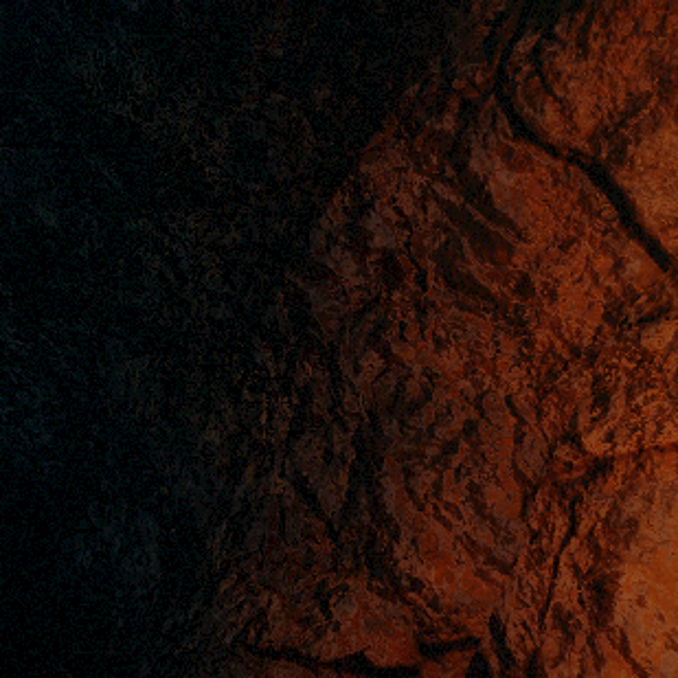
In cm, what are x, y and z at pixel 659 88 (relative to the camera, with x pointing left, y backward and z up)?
(-122, -311, 98)

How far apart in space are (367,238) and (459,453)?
1129 mm

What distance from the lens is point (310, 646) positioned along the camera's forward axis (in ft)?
9.77

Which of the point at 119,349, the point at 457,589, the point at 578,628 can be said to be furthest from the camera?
the point at 119,349

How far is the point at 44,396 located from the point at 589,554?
344 centimetres

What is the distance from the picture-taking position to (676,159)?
10.1 feet

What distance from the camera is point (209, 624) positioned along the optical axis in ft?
10.4

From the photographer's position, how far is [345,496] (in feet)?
10.6

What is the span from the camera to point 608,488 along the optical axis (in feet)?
9.18

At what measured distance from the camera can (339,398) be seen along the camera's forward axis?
3.42 m

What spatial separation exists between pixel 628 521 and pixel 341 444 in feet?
3.96

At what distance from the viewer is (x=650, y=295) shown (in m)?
3.00

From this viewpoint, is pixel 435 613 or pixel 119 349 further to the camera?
pixel 119 349

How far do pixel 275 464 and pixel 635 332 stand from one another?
168 cm

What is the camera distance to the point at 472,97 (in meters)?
3.37

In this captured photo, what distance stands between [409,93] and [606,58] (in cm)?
85

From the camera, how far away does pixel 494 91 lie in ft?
10.9

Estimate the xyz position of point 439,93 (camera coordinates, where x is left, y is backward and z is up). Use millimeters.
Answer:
(-425, -3460, 1127)

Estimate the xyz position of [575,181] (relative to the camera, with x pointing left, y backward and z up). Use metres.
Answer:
(-0.93, -3.13, 0.63)

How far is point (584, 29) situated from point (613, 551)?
6.78 ft

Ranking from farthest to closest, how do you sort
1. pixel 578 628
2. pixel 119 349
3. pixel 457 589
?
pixel 119 349 → pixel 457 589 → pixel 578 628

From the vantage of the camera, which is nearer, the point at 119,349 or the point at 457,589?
the point at 457,589
